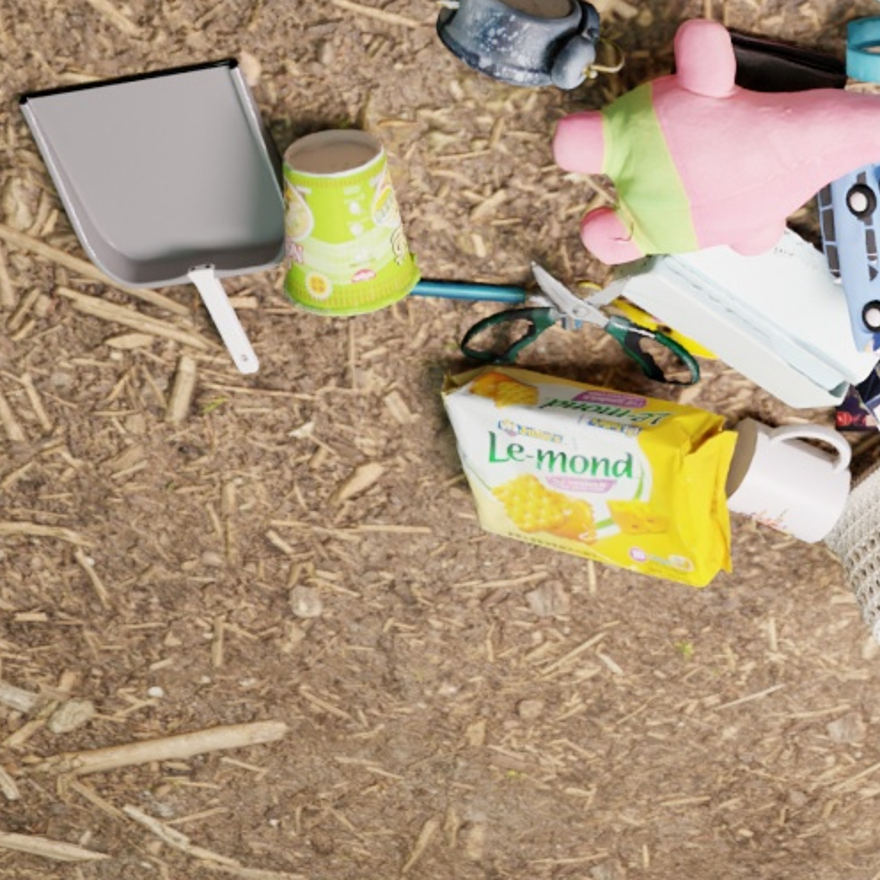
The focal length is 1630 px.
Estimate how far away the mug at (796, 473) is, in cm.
132.4
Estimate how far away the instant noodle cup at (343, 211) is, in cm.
116.4
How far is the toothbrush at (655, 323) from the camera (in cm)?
126.6
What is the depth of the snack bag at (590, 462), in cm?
129.0
